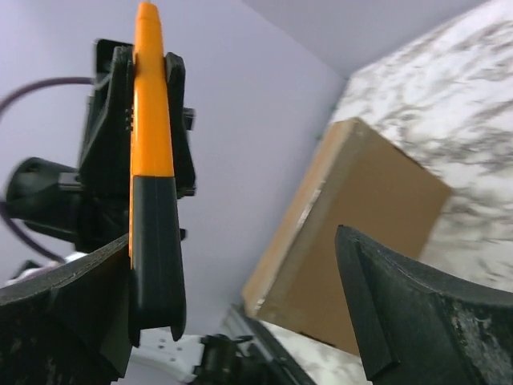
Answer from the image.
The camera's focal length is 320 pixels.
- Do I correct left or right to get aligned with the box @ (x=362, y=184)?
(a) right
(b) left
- a
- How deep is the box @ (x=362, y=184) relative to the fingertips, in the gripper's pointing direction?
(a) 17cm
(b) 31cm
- a
